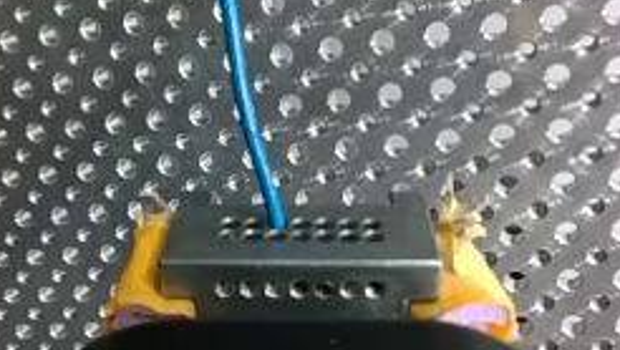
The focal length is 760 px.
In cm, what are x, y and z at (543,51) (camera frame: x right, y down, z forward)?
(8.9, -4.7, 29.5)

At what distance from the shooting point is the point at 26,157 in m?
0.378

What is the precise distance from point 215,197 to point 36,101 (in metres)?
0.098

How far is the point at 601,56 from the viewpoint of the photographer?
29.0 centimetres

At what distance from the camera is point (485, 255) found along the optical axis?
32.8 cm

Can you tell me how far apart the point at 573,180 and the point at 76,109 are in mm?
224

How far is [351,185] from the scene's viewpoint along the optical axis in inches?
13.08

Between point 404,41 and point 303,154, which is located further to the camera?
point 303,154

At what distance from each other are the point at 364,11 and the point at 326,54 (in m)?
0.023

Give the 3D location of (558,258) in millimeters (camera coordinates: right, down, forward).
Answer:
(104, 35, 317)

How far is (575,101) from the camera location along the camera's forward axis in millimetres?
297

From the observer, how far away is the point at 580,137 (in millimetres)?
300

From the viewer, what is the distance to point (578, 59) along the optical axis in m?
0.292

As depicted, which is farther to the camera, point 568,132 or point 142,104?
point 142,104

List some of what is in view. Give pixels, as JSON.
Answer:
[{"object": "blue cable", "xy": [238, 51]}, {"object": "connector", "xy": [296, 258]}]

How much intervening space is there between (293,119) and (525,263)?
11.6 cm

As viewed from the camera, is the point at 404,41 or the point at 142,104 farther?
the point at 142,104

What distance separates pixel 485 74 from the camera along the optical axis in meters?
0.303
